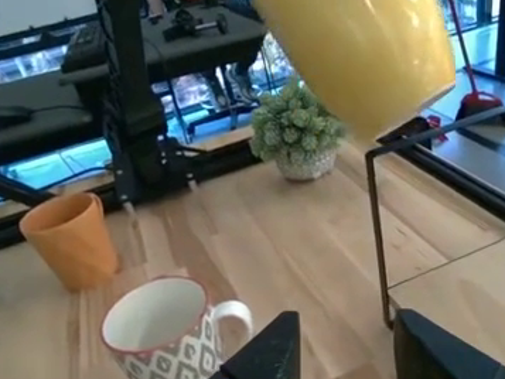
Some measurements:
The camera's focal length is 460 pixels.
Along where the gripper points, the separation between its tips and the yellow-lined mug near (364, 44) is 6 in.
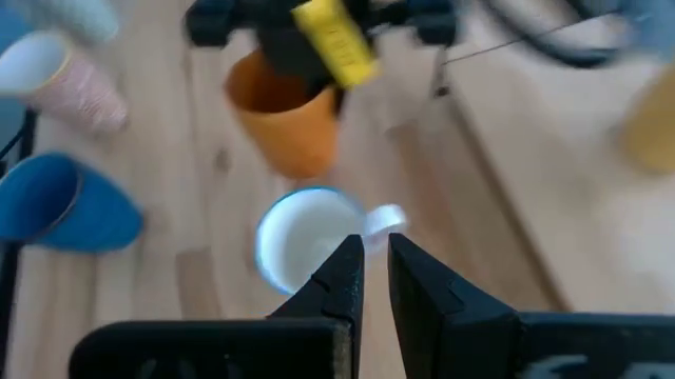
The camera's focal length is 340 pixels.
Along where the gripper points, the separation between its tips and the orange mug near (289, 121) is 6 in.
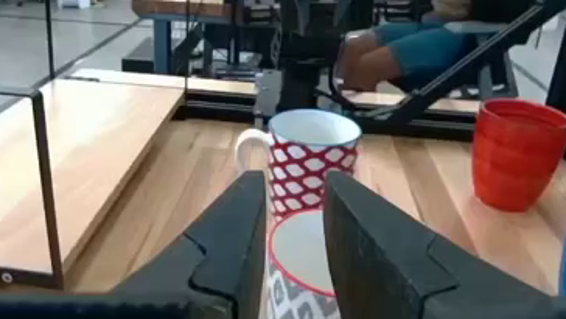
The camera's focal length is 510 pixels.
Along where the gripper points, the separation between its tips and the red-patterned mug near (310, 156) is 12 in.
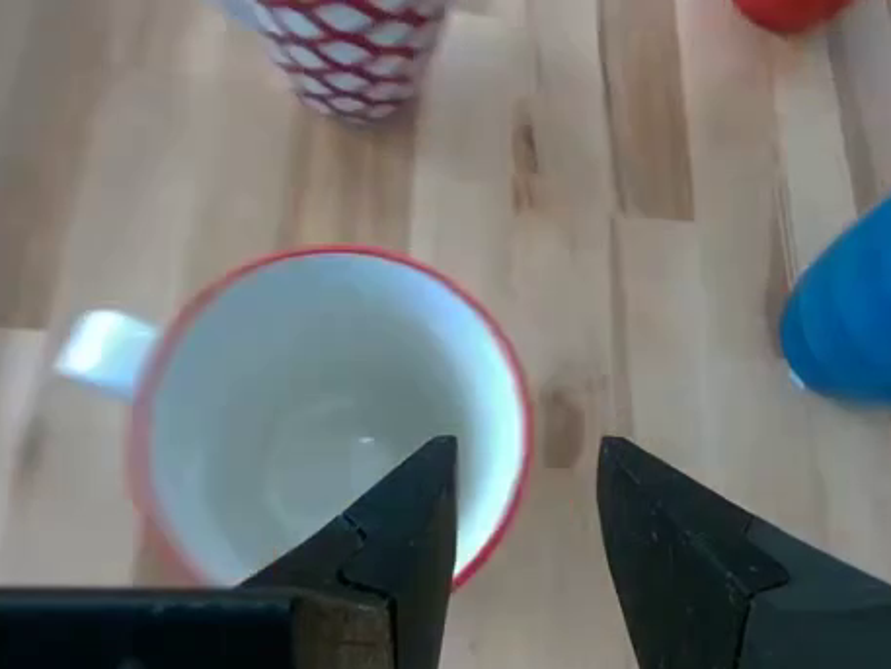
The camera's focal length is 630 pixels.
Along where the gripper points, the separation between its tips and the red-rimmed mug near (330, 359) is 2 in.
